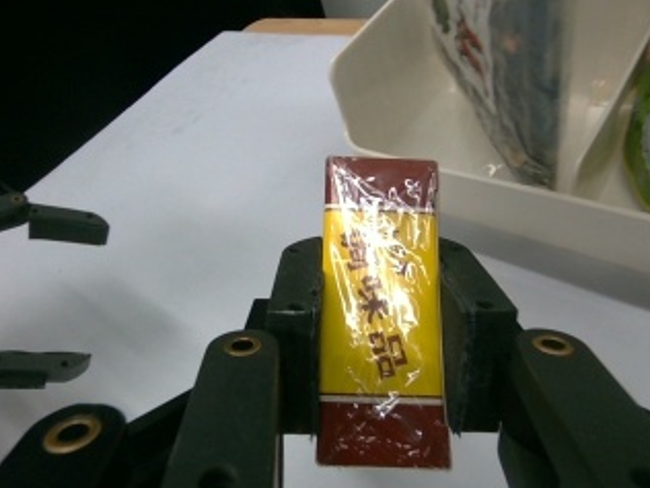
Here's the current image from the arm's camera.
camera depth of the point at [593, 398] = 57 mm
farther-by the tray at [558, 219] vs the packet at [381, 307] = 115 mm
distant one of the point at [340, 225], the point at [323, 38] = the point at [323, 38]
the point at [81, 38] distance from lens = 1176 mm
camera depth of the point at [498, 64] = 199 mm
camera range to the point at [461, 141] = 308 mm
